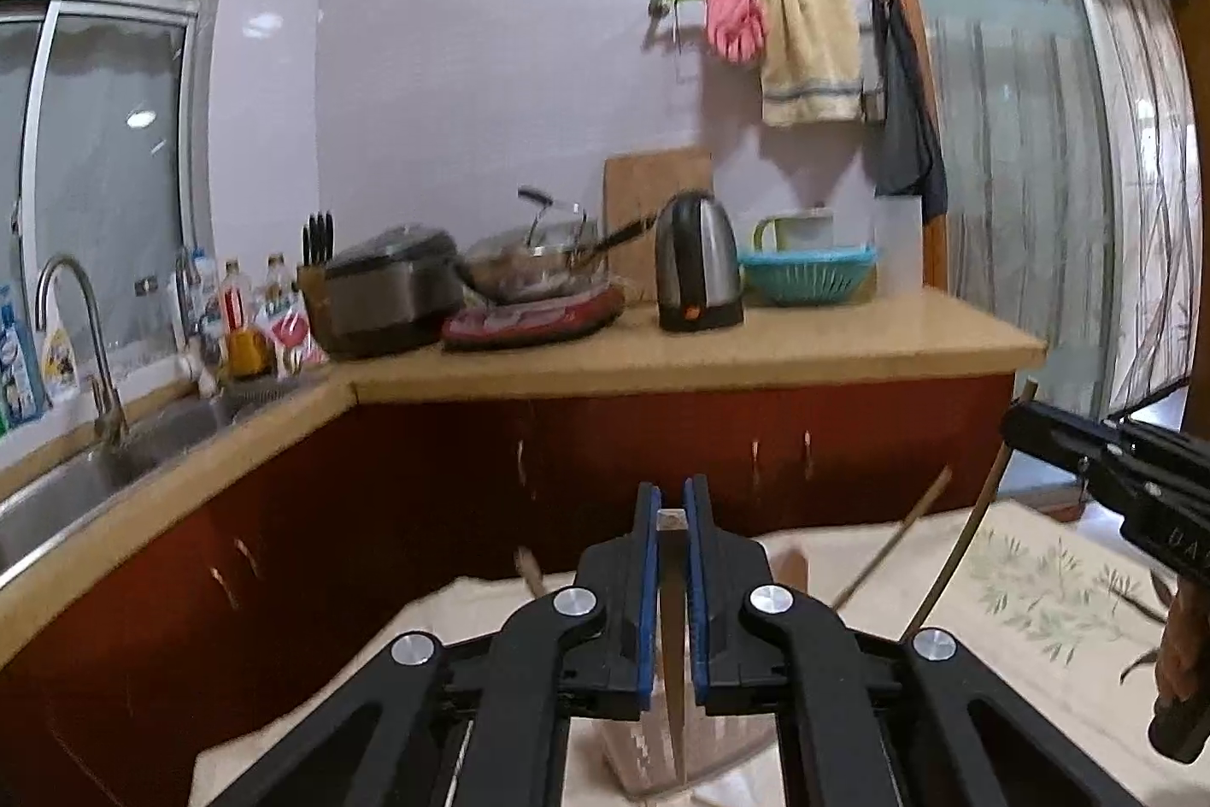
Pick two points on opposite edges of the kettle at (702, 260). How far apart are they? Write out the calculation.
Actual span ≈ 13.8 cm
Edge pixels: (655, 263), (737, 258)
Span in pixels = √((737 - 655)² + (263 - 258)²) = 82 px
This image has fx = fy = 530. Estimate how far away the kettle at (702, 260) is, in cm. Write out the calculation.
Distance = focal length × actual span / span in pixels = 530 × 13.8 / 82 = 89.2 cm
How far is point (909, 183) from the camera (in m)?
1.02
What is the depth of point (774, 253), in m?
1.02
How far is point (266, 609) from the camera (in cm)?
52.3
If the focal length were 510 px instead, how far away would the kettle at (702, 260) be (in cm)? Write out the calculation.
Distance = focal length × actual span / span in pixels = 510 × 13.8 / 82 = 85.8 cm
